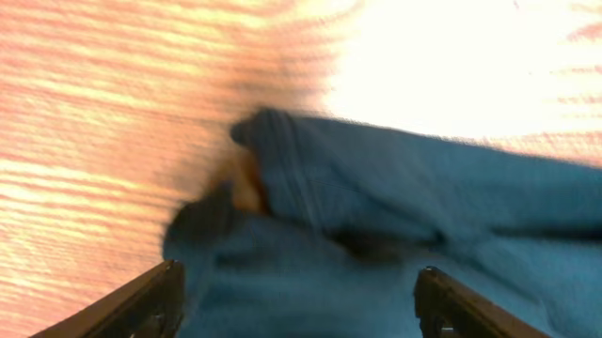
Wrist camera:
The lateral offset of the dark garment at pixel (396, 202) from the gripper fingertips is 50 mm right.
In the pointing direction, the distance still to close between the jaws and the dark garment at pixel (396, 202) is 65 mm.
